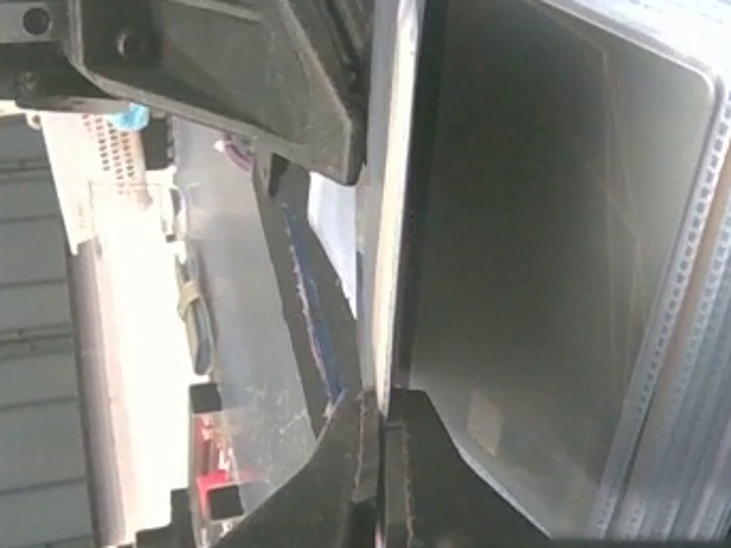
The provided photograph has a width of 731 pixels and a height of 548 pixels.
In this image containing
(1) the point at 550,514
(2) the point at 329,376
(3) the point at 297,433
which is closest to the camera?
(1) the point at 550,514

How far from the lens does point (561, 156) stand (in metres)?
0.139

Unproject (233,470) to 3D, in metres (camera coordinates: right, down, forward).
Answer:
(-0.125, 0.188, 0.887)

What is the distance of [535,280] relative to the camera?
0.151 meters

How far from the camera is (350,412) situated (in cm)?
12.7

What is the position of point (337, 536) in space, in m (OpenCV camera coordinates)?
(-0.002, 0.024, 0.084)

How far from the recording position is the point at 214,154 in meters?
0.712

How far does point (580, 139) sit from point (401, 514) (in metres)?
0.068

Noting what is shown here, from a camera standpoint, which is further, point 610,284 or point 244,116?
point 244,116

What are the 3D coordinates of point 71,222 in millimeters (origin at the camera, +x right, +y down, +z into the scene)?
(-346, -60, 1105)

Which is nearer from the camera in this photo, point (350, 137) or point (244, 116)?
point (350, 137)

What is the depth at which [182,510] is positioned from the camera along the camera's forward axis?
111.0cm

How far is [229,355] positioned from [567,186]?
2.185 ft

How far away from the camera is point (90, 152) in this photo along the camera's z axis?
1.098 m

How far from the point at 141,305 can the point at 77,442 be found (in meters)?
0.432

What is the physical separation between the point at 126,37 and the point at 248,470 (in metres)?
0.601

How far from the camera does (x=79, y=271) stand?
106.01 inches

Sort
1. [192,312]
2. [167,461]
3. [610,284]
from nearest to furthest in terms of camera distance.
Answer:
[610,284] → [192,312] → [167,461]

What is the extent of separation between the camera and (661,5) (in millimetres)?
118

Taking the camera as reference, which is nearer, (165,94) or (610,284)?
(610,284)

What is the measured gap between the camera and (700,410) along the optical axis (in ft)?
0.416

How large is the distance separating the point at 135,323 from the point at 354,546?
102.45 inches

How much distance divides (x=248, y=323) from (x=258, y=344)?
0.123ft
